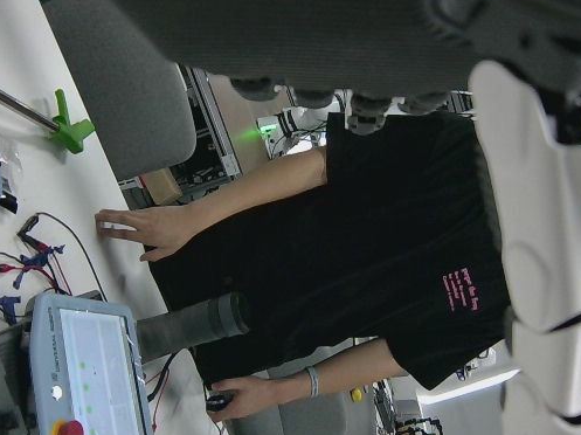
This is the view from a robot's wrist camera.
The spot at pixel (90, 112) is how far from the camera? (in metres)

About 1.116 m

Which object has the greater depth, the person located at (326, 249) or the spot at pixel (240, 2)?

The person located at (326, 249)

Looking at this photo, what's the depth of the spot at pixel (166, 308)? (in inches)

About 43.3 in

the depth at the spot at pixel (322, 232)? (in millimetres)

About 1023 mm

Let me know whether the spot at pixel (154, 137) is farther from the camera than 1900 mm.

Nope

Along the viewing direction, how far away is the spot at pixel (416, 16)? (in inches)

About 3.0 in

